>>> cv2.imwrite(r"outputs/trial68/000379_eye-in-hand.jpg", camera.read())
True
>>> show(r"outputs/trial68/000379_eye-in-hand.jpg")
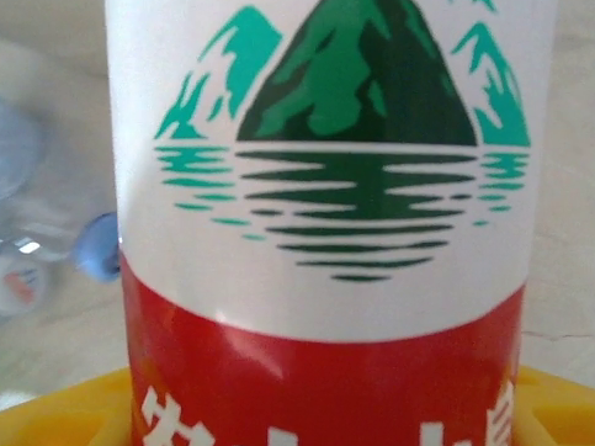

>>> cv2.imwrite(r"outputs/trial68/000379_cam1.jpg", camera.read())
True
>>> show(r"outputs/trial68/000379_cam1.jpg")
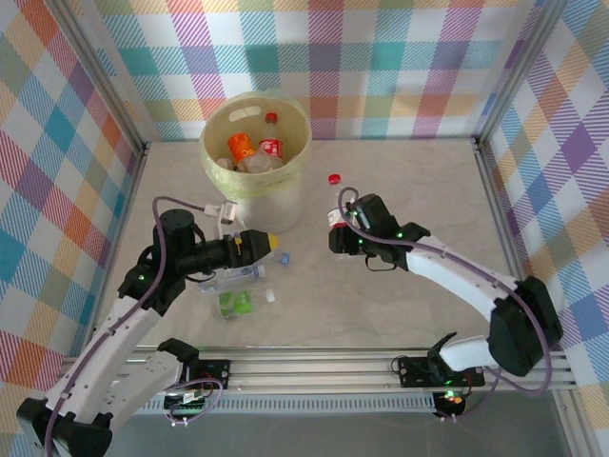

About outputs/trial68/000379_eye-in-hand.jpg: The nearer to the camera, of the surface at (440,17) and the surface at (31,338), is the surface at (440,17).
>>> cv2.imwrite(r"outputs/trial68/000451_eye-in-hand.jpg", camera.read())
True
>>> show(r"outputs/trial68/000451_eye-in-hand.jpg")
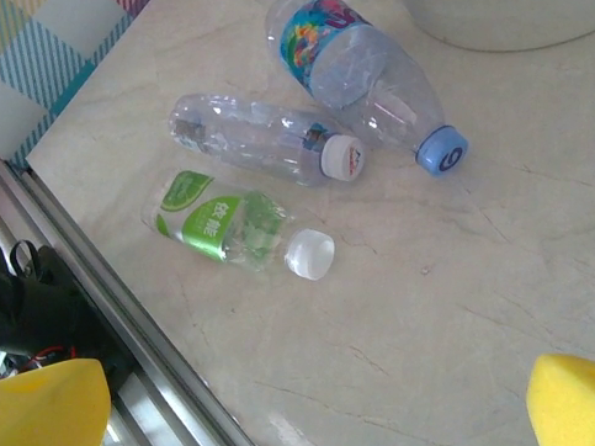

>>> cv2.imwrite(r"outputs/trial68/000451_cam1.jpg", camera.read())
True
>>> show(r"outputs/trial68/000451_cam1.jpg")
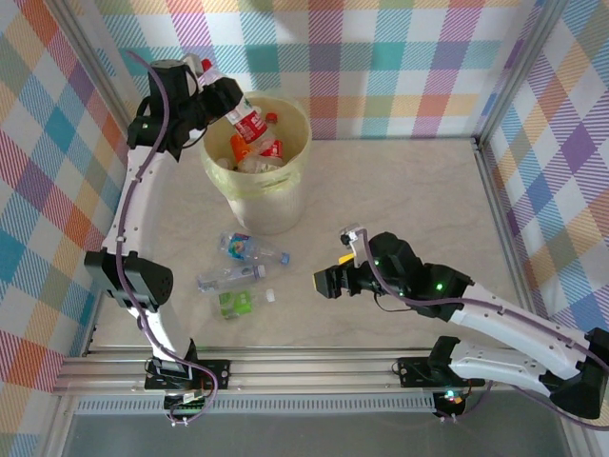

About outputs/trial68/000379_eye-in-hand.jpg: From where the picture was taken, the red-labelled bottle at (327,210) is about 4.2 centimeters away.
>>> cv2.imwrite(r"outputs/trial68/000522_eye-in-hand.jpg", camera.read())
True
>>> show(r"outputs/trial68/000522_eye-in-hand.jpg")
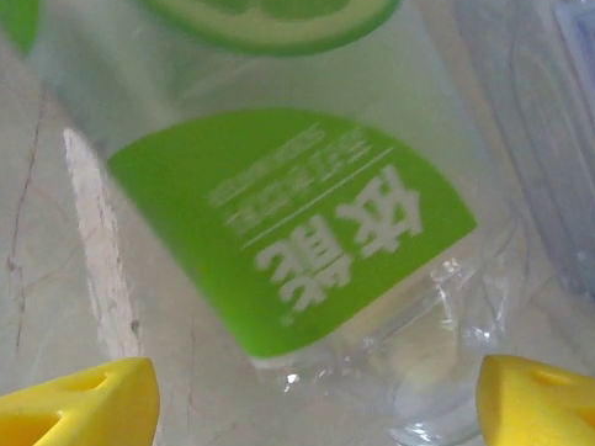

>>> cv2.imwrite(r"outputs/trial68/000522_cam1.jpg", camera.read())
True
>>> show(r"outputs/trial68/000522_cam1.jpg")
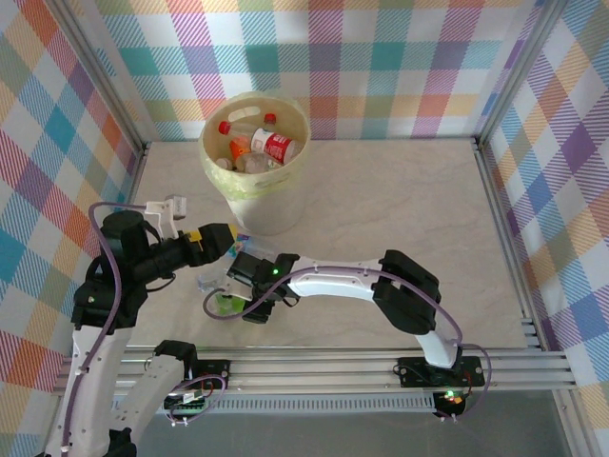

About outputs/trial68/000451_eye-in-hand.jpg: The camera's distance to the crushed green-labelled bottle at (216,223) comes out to 34.5 centimeters.
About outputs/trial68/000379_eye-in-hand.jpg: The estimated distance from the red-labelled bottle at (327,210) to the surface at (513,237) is 2.3 centimeters.
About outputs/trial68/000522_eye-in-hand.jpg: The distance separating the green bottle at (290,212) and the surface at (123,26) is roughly 3.8 centimeters.
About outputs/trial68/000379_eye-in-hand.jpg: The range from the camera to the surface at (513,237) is 5.1 centimeters.
